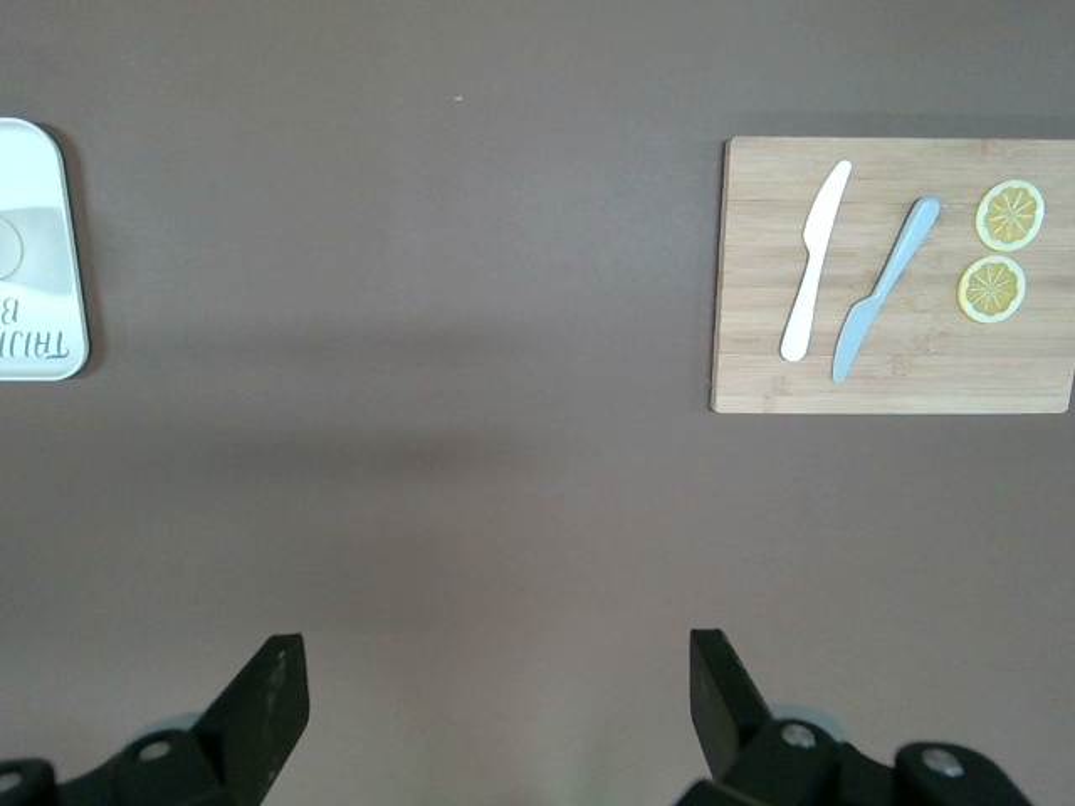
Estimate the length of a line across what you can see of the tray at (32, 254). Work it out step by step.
Actual span ≈ 21.3 cm
Opposite edges: (45, 131), (45, 380)
Span in the image = 380 - 131 = 249 px
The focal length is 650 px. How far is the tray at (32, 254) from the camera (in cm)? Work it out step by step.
Distance from the camera = focal length · actual span / span in the image = 650 · 21.3 / 249 = 55.6 cm
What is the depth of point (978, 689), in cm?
66.6
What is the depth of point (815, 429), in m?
0.61
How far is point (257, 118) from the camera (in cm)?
54.5
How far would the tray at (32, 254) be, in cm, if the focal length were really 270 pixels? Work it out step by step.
Distance from the camera = focal length · actual span / span in the image = 270 · 21.3 / 249 = 23.1 cm
